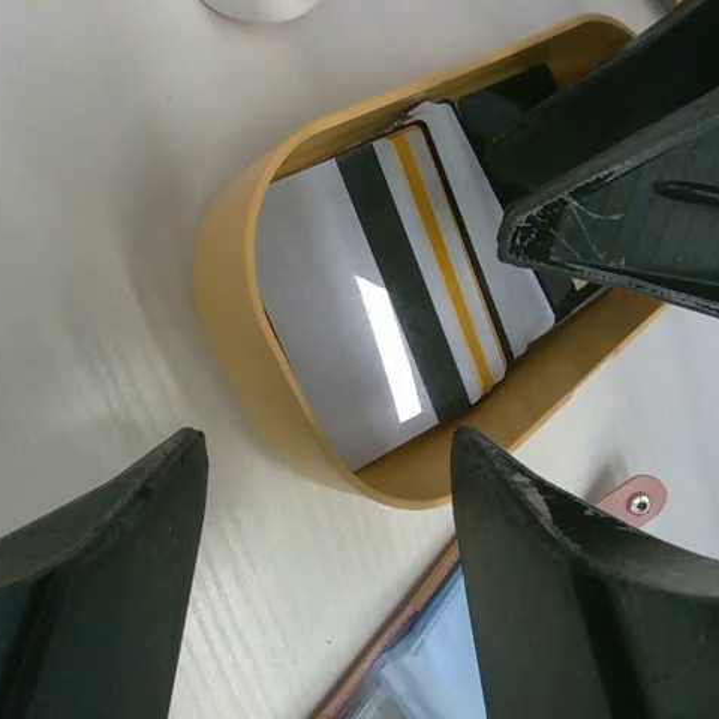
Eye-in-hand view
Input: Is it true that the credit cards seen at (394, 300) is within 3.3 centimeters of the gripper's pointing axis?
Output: yep
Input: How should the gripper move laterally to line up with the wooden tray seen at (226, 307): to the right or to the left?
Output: left
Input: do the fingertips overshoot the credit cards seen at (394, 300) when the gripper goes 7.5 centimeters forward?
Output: yep
